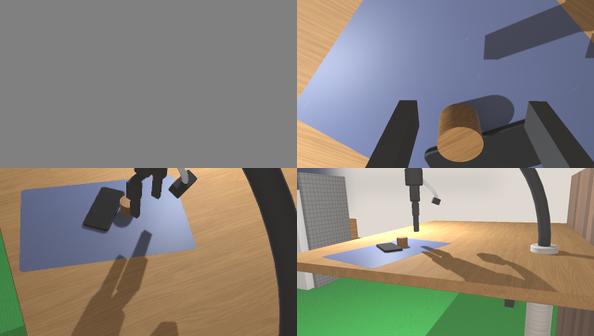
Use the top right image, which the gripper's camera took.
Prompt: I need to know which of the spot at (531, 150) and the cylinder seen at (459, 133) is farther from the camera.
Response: The spot at (531, 150).

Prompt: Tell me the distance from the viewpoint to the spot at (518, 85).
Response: 7.2 inches.

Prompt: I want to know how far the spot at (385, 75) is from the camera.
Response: 7.3 inches.

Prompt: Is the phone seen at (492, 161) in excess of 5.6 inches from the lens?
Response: Yes.

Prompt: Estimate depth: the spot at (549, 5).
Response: 5.7 inches.

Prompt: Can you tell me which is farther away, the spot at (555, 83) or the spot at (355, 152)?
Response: The spot at (355, 152).

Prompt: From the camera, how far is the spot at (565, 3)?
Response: 5.7 inches.

